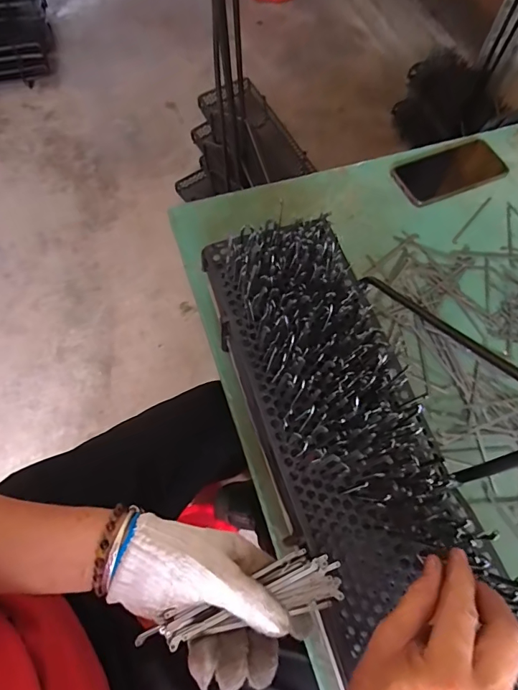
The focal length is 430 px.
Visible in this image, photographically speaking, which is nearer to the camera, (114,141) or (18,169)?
(18,169)

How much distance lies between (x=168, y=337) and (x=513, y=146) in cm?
88.4

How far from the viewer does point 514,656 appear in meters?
0.234

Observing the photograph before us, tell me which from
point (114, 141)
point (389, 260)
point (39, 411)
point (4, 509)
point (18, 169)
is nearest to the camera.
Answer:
point (4, 509)

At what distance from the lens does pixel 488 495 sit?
44.7 cm

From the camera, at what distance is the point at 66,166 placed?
5.060 ft

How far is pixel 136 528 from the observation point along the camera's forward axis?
300mm

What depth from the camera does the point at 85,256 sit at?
4.175 feet

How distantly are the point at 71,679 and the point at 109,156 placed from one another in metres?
1.621

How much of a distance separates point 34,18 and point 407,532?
84.22 inches

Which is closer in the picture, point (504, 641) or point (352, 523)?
point (504, 641)

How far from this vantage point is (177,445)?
0.569m

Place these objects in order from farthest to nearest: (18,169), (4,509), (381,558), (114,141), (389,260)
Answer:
(114,141)
(18,169)
(389,260)
(381,558)
(4,509)

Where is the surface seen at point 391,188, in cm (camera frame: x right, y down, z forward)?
(19.3, -22.9, 62.2)

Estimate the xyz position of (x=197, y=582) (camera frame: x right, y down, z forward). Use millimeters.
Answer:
(-41, 158, 285)

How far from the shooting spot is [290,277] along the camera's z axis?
40.3 centimetres

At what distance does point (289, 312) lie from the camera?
39.2cm

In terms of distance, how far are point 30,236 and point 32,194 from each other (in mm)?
145

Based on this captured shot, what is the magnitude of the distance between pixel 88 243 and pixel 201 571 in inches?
47.78

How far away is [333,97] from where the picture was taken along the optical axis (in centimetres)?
169.8

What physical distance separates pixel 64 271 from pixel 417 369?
3.570 feet

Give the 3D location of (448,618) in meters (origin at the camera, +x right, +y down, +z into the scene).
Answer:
(0.108, 0.156, 0.247)

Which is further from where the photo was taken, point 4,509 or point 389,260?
point 389,260
